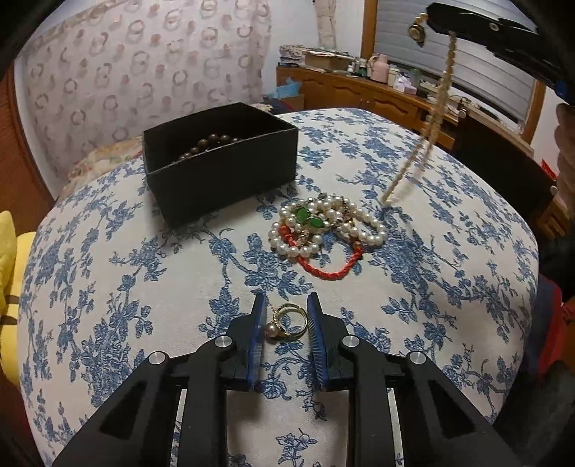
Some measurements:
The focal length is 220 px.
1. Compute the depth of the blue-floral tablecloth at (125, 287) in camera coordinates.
13.1 centimeters
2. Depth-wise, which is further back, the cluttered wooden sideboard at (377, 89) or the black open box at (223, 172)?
the cluttered wooden sideboard
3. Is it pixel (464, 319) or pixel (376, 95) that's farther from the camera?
pixel (376, 95)
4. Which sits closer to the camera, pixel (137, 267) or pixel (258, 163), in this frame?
pixel (137, 267)
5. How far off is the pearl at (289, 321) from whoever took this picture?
12.4 centimeters
